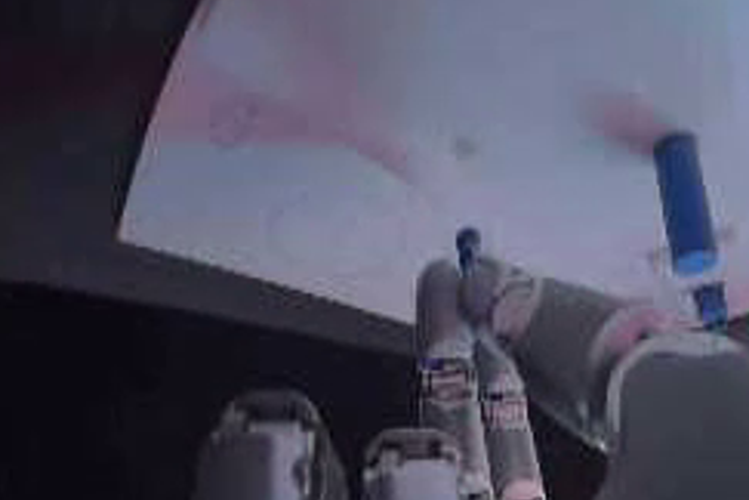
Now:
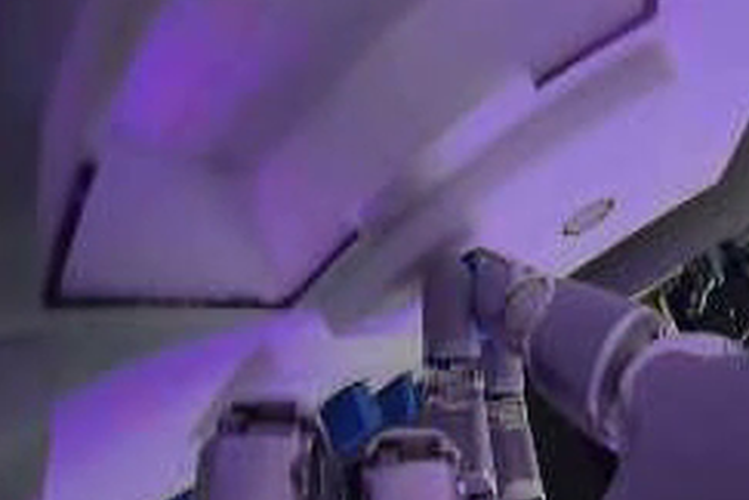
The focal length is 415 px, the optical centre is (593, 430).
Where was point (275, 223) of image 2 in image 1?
out of view
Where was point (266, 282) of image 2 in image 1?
out of view
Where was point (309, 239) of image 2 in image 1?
out of view
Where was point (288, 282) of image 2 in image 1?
out of view
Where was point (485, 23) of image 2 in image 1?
out of view
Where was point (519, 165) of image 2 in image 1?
out of view
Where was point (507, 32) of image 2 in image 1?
out of view
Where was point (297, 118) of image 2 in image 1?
out of view
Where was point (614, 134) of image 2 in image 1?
out of view
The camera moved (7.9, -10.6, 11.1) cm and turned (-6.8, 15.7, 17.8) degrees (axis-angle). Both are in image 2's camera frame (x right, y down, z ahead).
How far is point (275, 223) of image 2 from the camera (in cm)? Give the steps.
Match in image 1: out of view, so can't triangulate
Depth by eye ≈ 4.0 cm
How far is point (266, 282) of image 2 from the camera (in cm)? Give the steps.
Match in image 1: out of view, so can't triangulate
Depth by eye ≈ 4.7 cm
